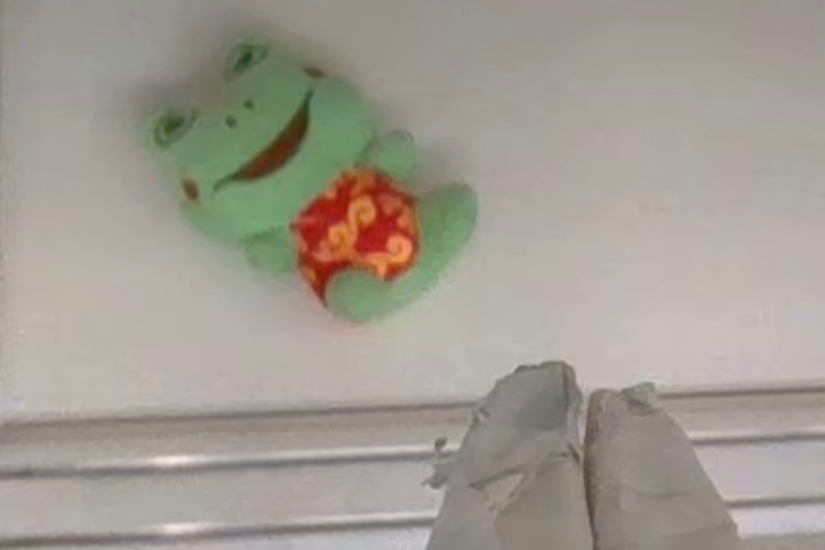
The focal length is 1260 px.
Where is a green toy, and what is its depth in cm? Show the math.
Pixel: (293, 176)
Endpoints: (206, 97), (427, 289)
Size in the image = sqrt((427 - 206)^2 + (289 - 97)^2) = 293 px
True size ≈ 17.0 cm
Distance = focal length * true size / size in the image = 1260 * 17.0 / 293 = 73.1 cm
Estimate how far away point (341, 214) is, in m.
0.729
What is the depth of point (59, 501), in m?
0.749
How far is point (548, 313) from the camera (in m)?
0.797
